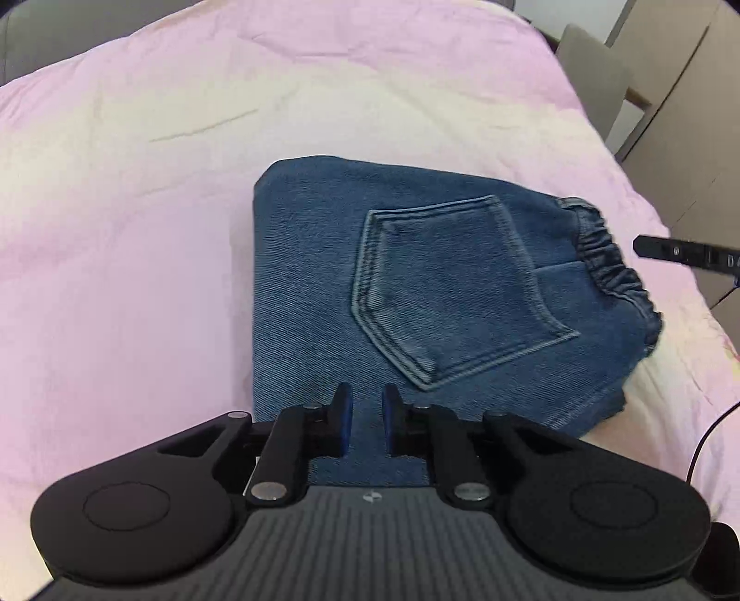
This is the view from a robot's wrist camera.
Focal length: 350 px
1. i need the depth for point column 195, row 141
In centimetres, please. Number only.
32.0
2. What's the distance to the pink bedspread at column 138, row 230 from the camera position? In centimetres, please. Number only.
25.3
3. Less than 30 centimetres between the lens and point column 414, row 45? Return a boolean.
false
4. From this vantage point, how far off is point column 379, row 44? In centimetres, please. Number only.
50.3
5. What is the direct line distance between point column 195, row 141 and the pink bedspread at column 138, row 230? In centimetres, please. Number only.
14.0
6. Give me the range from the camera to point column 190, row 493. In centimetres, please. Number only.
5.6
